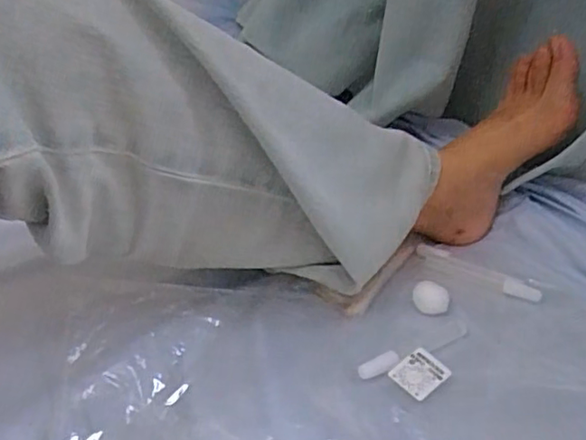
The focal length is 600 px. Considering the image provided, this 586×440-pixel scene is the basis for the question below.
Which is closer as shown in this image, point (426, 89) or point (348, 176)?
point (348, 176)

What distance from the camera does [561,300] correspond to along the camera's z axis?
51.0 cm

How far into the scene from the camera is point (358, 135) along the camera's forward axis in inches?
18.85

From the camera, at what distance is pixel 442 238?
0.60 meters

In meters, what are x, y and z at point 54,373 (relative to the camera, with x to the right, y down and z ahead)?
(-0.161, 0.104, 0.408)

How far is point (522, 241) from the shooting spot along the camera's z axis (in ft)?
1.88

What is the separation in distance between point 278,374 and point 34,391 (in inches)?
6.43

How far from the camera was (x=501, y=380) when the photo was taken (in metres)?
0.44

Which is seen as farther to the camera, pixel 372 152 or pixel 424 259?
pixel 424 259

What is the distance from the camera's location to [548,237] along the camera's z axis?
570 mm

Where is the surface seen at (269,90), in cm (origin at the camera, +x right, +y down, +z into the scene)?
(-1.6, -8.9, 41.2)

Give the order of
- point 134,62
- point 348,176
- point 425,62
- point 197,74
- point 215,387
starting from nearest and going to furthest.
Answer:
point 134,62
point 197,74
point 215,387
point 348,176
point 425,62

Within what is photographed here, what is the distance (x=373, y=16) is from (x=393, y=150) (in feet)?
0.79

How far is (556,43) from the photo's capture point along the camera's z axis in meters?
0.52

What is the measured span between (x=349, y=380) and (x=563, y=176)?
33.8cm

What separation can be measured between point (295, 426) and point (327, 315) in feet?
0.35

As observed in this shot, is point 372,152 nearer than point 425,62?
Yes

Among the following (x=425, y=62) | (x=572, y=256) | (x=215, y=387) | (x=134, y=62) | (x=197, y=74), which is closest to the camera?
(x=134, y=62)

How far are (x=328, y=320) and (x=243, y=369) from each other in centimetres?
8.4

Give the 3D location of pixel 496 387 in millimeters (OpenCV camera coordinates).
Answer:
(147, 121, 436)

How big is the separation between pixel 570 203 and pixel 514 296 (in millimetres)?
142

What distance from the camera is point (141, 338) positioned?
17.11 inches

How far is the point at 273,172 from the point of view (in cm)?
42.0
